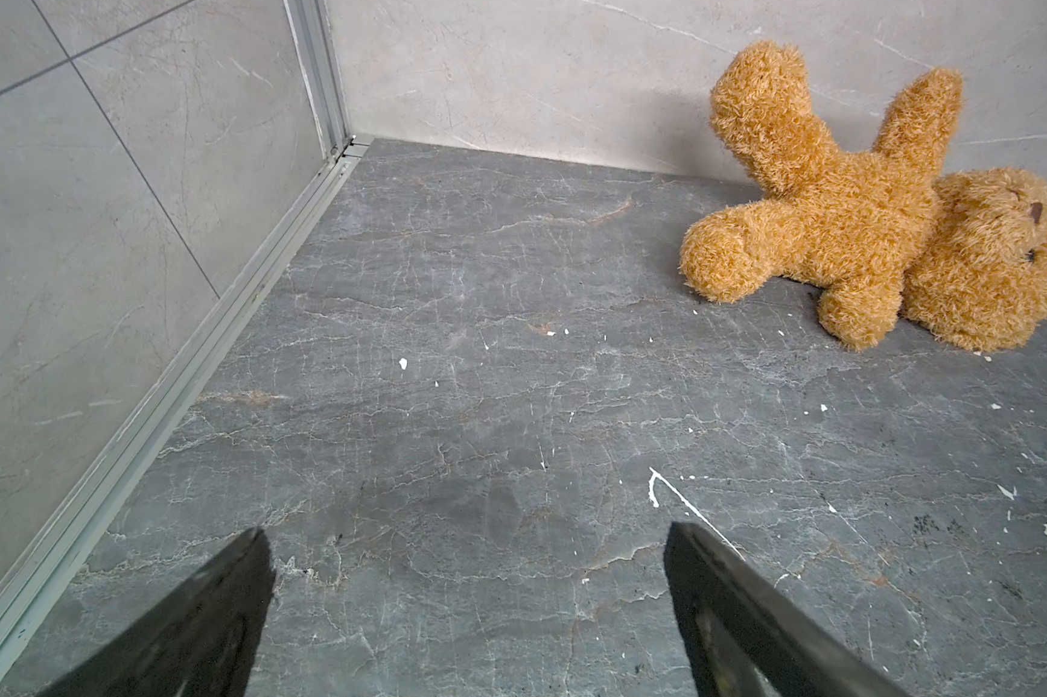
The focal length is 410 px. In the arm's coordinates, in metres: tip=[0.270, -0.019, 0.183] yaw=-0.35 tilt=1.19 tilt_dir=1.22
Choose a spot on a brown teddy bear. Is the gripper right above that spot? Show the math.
Brown teddy bear: pixel (841, 224)
Going straight down, the gripper lands at: (468, 643)
Error right in the picture ~ 0.312 m
Error up in the picture ~ 0.261 m
Picture right, in the arm's axes = (cos(yaw), sin(yaw)) = (cos(-0.35), sin(-0.35)) = (0.939, -0.343)
Picture up, in the arm's axes = (-sin(yaw), cos(yaw)) = (0.343, 0.939)
Move = error right * picture right + error up * picture up = 0.312 * (0.939, -0.343) + 0.261 * (0.343, 0.939) = (0.382, 0.138) m
Target = tip + move = (0.270, -0.019) + (0.382, 0.138) = (0.652, 0.119) m
Length of the move = sqrt(0.382**2 + 0.138**2) = 0.406 m
Lined up (within 0.02 m)? 0.406 >= 0.02, so no
